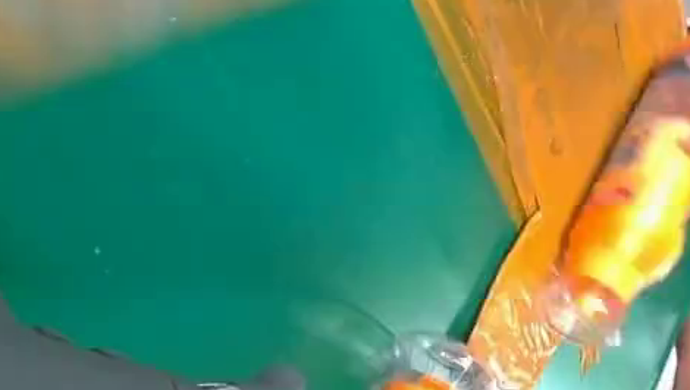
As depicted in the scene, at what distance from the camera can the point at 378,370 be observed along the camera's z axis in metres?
0.349

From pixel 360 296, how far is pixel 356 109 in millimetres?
97

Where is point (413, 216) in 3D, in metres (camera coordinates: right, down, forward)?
(0.039, 0.012, 0.353)

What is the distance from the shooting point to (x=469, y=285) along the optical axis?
0.407 metres

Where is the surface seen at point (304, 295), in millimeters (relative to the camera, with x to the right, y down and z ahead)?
(-19, 48, 301)

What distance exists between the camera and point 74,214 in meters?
0.217

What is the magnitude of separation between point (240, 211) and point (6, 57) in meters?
0.102

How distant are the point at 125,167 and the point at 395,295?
177 millimetres

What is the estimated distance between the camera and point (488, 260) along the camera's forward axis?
421mm

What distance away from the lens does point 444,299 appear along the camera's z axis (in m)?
0.390

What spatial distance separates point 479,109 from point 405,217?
0.086m

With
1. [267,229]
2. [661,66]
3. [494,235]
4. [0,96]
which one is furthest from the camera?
[661,66]

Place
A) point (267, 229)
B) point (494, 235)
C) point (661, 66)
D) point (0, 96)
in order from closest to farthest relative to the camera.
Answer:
point (0, 96) → point (267, 229) → point (494, 235) → point (661, 66)

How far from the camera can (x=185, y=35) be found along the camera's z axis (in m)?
0.239

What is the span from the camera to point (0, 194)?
0.655 ft

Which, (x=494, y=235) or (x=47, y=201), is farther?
(x=494, y=235)

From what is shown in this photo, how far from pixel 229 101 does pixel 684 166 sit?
39.0 centimetres

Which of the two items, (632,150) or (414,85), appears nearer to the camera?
(414,85)

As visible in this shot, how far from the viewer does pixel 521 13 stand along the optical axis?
39.9 cm

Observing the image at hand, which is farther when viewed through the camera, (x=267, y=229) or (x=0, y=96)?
(x=267, y=229)

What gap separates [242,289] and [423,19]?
16.7 centimetres

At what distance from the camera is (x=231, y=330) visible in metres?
0.271

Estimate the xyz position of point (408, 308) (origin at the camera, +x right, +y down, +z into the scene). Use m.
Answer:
(0.037, 0.066, 0.364)
